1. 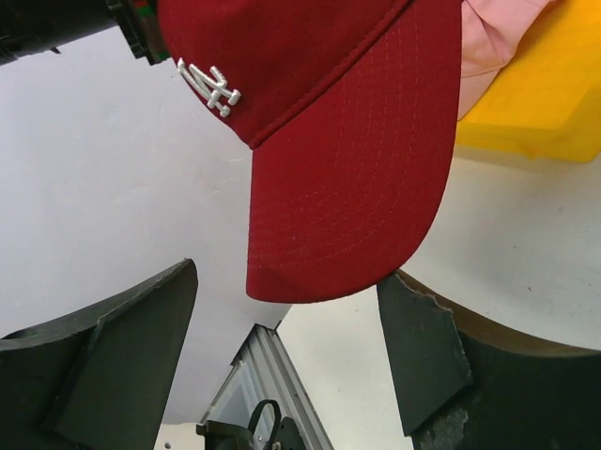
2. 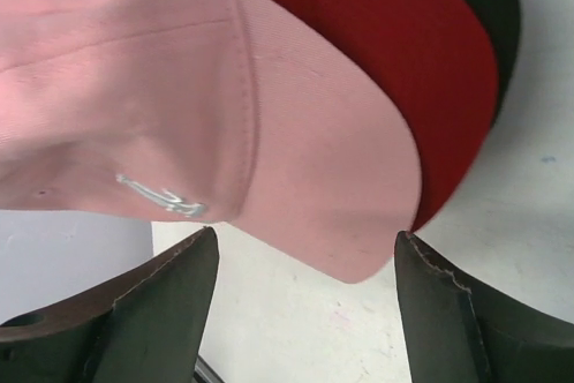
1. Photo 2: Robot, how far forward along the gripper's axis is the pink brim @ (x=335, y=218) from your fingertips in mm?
about 34 millimetres
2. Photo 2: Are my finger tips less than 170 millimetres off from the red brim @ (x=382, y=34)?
yep
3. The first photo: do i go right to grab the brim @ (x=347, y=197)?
yep
